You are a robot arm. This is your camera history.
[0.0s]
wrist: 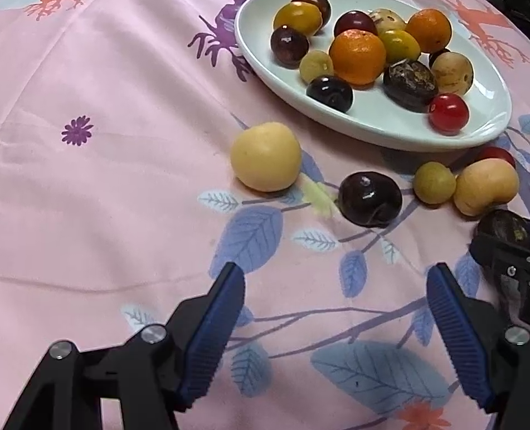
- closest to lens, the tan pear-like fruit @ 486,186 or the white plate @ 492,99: The tan pear-like fruit.
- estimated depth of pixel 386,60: 23.7 cm.
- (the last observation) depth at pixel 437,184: 18.7 cm.
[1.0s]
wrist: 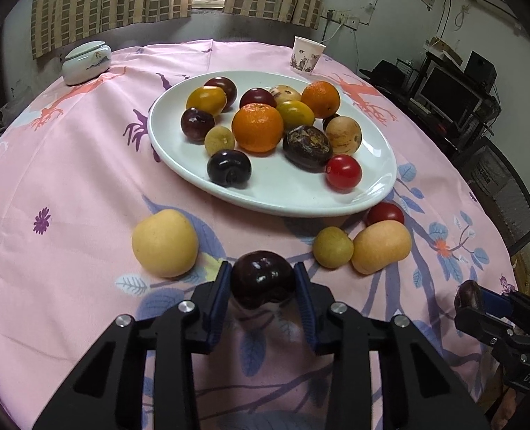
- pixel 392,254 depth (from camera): 11.6 cm.
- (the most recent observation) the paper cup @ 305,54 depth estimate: 35.4 cm.
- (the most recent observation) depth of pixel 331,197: 17.2 cm.
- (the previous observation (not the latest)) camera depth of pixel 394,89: 23.7 cm.
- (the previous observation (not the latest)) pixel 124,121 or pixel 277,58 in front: Pixel 124,121.
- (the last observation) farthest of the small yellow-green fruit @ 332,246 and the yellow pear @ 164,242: The small yellow-green fruit.
